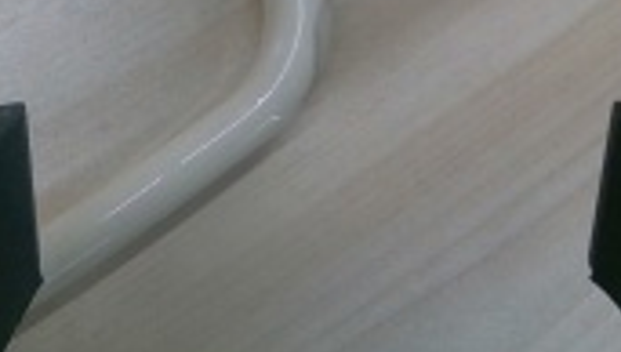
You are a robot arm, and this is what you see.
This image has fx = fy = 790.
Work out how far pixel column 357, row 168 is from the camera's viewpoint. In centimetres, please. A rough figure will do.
15cm
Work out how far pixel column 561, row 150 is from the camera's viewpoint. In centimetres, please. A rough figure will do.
16cm
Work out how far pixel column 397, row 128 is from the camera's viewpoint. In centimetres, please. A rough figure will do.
15cm
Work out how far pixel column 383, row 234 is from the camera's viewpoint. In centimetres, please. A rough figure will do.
15cm
